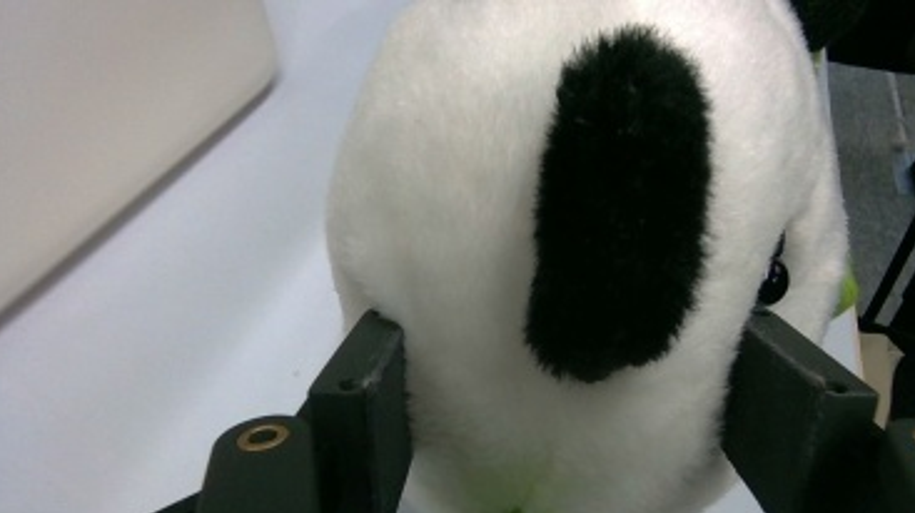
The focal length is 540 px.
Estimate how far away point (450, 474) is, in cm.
9.5
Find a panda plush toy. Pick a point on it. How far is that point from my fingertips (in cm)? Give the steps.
Where the fingertips would meet: at (561, 334), depth ≈ 11.4 cm
Panda plush toy: at (587, 200), depth ≈ 7.1 cm
Forward = object depth - fingertip depth = 7.1 - 11.4 = -4.3 cm
Right of the fingertips ≈ 0.0 cm
Down from the fingertips ≈ -2.0 cm
Straight-line distance = √(forward² + right² + down²) = √((-4.3)² + 0.0² + (-2.0)²) = 4.7 cm
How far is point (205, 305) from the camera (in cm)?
22.4
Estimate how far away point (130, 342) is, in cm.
21.3
